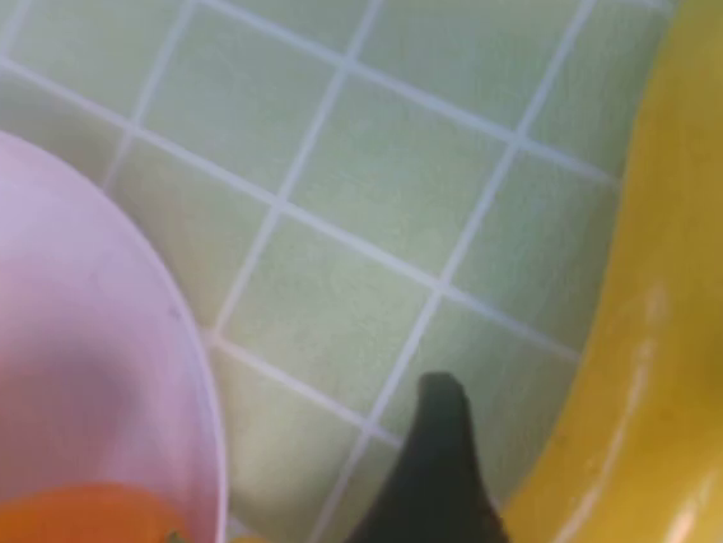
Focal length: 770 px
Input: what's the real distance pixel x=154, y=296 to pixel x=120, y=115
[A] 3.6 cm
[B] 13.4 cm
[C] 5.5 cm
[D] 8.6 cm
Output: [C]
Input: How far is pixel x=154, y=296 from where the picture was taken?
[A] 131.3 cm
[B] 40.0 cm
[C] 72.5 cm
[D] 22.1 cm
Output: [D]
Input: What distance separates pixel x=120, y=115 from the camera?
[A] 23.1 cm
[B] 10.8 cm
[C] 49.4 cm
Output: [A]
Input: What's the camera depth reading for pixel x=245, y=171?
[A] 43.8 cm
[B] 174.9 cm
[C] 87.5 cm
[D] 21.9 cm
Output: [D]
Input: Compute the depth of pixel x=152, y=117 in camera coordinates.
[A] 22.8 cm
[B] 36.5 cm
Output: [A]
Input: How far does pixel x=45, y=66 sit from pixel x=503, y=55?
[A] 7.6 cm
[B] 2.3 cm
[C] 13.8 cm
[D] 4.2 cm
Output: [C]
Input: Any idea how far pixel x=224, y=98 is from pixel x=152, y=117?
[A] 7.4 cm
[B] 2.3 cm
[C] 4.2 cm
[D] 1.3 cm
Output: [B]
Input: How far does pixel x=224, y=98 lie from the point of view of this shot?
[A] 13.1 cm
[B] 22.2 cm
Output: [B]
